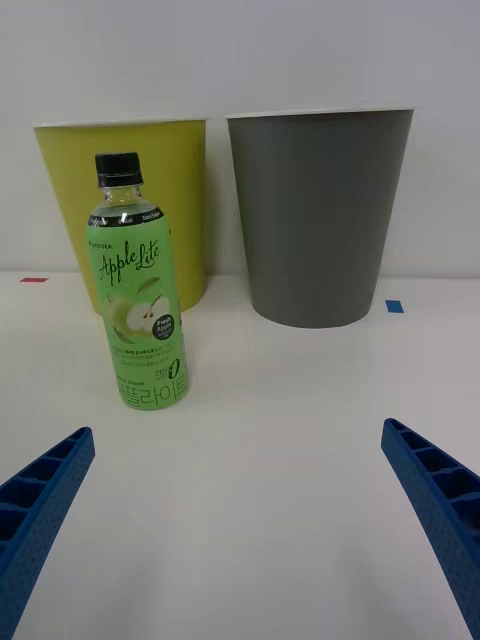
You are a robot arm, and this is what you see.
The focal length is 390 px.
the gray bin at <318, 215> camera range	16 inches
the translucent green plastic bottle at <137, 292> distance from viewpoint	11 inches
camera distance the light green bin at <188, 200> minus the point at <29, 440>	6 inches
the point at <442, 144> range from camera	20 inches
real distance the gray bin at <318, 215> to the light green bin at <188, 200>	6 inches
